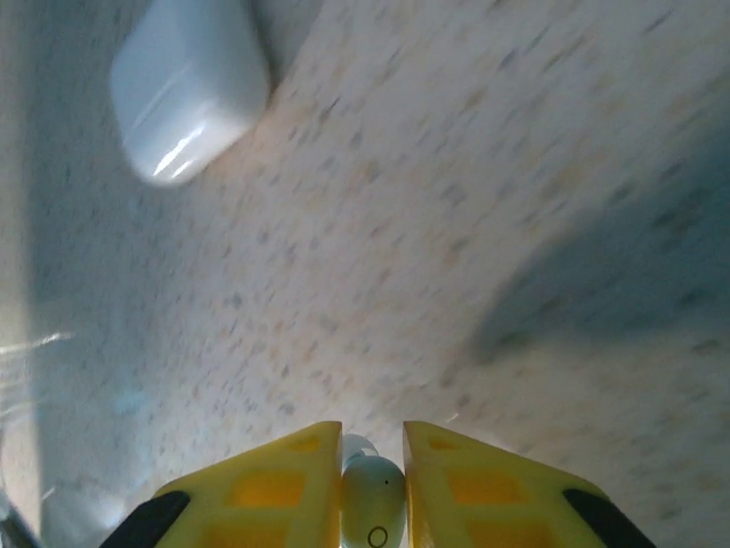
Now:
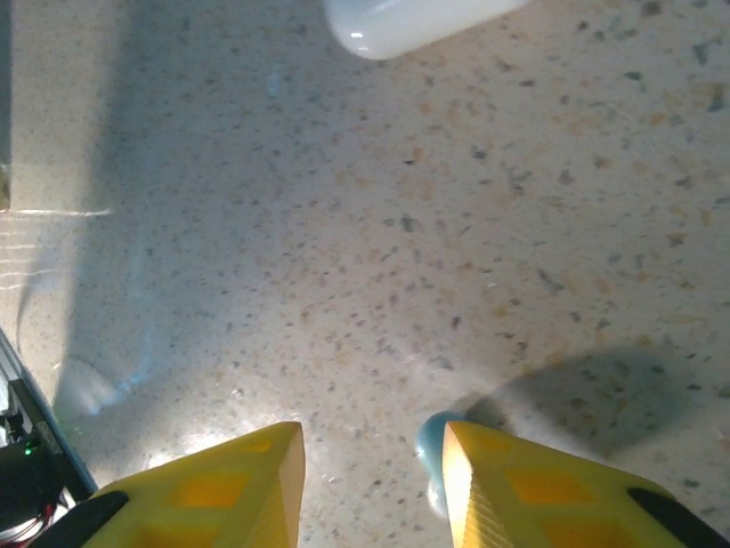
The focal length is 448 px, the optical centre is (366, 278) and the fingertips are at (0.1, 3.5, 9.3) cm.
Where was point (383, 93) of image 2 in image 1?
[198, 203]
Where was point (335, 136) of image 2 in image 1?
[179, 242]
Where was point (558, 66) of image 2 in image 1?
[287, 165]
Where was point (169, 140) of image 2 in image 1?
[76, 268]
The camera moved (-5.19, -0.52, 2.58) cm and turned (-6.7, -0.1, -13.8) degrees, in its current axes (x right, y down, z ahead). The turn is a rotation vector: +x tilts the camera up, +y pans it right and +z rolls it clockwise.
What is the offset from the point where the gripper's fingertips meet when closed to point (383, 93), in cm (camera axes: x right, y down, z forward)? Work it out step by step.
Match in image 1: (198, 203)
Lens distortion: small
With the camera's turn undone = (198, 203) rotated by (6.7, 0.1, 13.8) degrees = (223, 109)
Shift in x = 223 - 383 = -160 px
Pixels from centre = 223 - 366 = -143 px
Depth = (focal length · move right - pixels from centre · move ahead) / shift = (448 · (-5.19) - (-143) · 2.58) / (-160) = (-2325.12 - (-368.94)) / (-160) = -1956.18 / (-160) = 12.2 cm
Right of the camera = (x - centre x) · depth / focal length = (383 - 366) · 12.2 / 448 = 0.5 cm
Down from the camera = (y - centre y) · depth / focal length = (93 - 278) · 12.2 / 448 = -5.0 cm
Offset = (right, down, depth) - fingertips = (0.5, -5.0, 12.2) - (0.1, 3.5, 9.3) = (0.4, -8.5, 2.9) cm
Between the fingers? no
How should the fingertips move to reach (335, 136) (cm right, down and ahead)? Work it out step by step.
Match in image 1: (179, 242)
Lens distortion: small
With the camera's turn undone = (179, 242) rotated by (6.7, 0.1, 13.8) degrees = (196, 144)
Shift in x = 196 - 335 = -139 px
Pixels from centre = 196 - 366 = -170 px
Depth = (focal length · move right - pixels from centre · move ahead) / shift = (448 · (-5.19) - (-170) · 2.58) / (-139) = (-2325.12 - (-438.6)) / (-139) = -1886.52 / (-139) = 13.6 cm
Right of the camera = (x - centre x) · depth / focal length = (335 - 366) · 13.6 / 448 = -0.9 cm
Down from the camera = (y - centre y) · depth / focal length = (136 - 278) · 13.6 / 448 = -4.3 cm
Offset = (right, down, depth) - fingertips = (-0.9, -4.3, 13.6) - (0.1, 3.5, 9.3) = (-1.0, -7.8, 4.3) cm
Between the fingers? no
